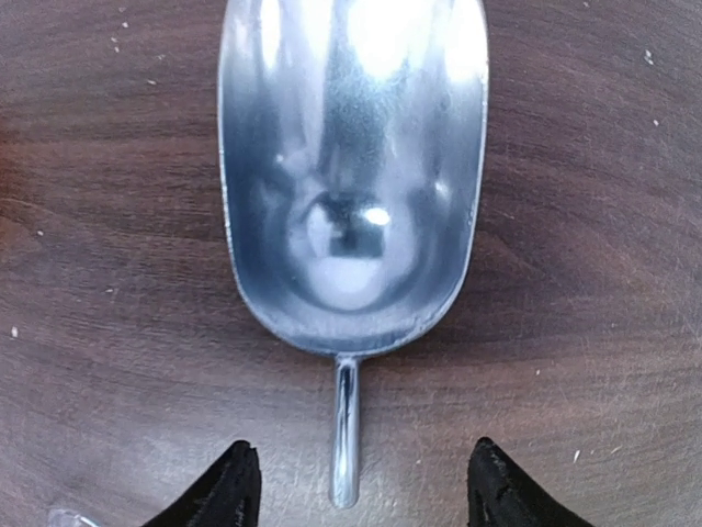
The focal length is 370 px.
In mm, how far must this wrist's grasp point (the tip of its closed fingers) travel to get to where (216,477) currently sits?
40

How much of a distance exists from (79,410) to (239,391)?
0.278 feet

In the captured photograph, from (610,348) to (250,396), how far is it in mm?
143

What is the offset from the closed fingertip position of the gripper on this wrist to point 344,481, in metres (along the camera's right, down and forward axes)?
(-0.005, 0.019, 0.018)

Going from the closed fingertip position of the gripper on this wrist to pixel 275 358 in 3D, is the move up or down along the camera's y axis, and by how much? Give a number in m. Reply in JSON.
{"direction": "up", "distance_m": 0.020}

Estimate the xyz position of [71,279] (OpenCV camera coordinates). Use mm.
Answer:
(-120, 8, 125)

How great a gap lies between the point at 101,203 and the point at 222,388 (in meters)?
0.087

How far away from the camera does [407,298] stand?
3.77 inches

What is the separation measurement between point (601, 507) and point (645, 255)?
0.407ft

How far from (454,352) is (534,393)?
39mm

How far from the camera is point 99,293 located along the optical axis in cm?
12.5

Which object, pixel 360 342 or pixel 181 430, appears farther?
pixel 181 430

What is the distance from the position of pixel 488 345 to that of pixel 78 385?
0.172 metres

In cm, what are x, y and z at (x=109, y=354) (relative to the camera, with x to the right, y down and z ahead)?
(-10.1, 3.8, 12.6)

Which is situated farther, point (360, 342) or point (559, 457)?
point (559, 457)

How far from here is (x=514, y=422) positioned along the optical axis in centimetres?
12.6

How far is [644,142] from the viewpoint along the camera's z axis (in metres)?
0.123

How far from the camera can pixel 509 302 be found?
0.409 feet

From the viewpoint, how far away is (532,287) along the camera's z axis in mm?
125

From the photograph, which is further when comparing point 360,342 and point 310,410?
point 310,410

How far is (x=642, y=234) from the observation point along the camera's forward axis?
12.4cm

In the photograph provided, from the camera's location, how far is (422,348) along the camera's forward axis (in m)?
0.125

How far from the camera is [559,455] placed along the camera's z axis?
12.6 cm

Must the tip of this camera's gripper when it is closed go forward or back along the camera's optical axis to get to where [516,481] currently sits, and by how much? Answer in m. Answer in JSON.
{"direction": "back", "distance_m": 0.026}

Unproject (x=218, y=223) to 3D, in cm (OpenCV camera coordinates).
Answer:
(-4.8, -1.3, 12.4)
